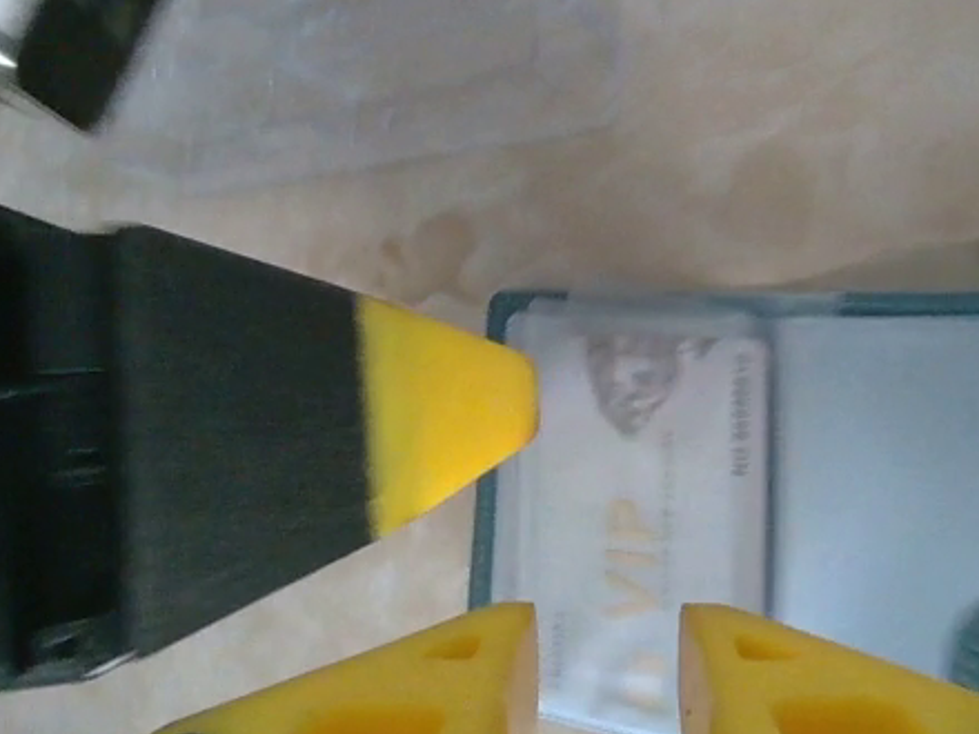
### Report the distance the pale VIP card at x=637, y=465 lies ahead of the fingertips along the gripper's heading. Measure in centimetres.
9.4cm

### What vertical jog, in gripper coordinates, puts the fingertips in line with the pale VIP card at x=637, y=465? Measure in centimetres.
Down 4.3cm

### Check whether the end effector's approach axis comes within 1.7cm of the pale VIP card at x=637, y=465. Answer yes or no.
No

